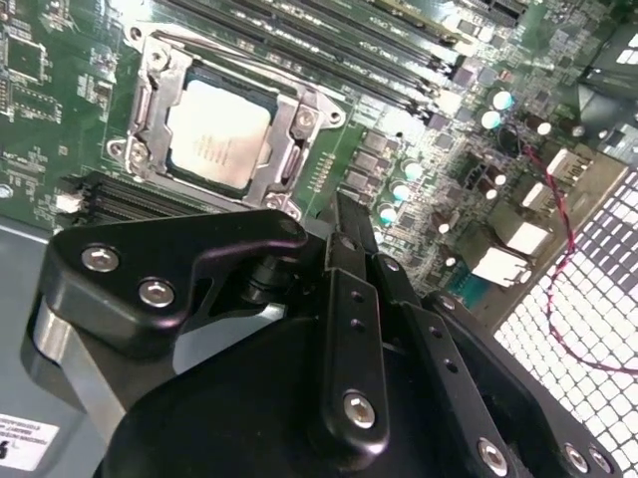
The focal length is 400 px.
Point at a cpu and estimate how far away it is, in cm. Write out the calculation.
Location: (220, 132)
Edge pixels: (169, 115), (258, 152)
Apparent size = √((258 - 169)² + (152 - 115)²) = 96 px
Physical size ≈ 4.4 cm
Depth = focal length · physical size / apparent size = 400 · 4.4 / 96 = 18.3 cm
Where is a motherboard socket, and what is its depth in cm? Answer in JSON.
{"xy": [289, 140], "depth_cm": 18.9}
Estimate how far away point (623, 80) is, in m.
0.158
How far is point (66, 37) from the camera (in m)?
0.174
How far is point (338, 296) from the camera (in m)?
0.089
